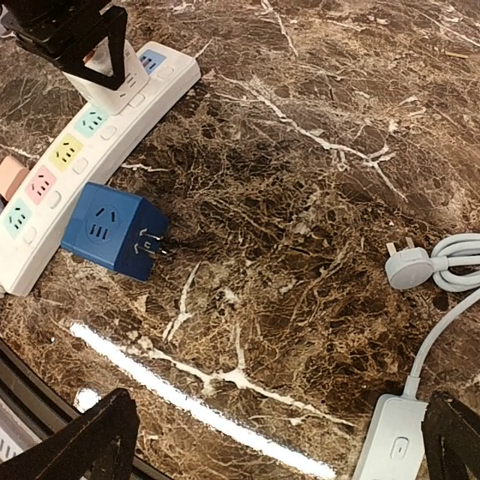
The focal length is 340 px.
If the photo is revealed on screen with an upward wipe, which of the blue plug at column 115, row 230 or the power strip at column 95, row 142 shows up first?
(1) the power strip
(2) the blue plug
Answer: (2) the blue plug
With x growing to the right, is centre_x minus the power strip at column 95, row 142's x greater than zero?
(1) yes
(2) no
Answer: (1) yes
